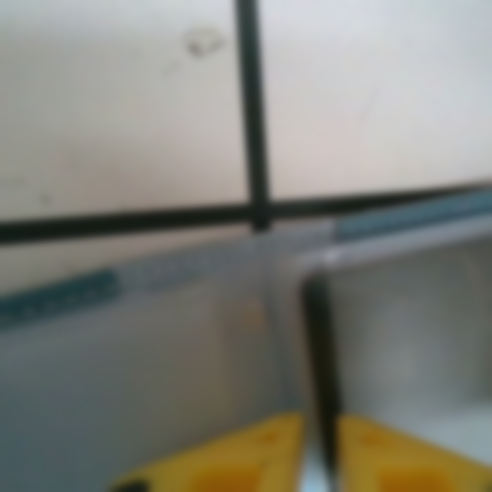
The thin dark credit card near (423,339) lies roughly 0.032 m from the fingertips.
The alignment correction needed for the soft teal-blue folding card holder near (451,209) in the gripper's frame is 0.029 m to the right and 0.041 m up.
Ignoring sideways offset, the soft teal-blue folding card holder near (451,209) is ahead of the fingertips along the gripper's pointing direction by 0.026 m.
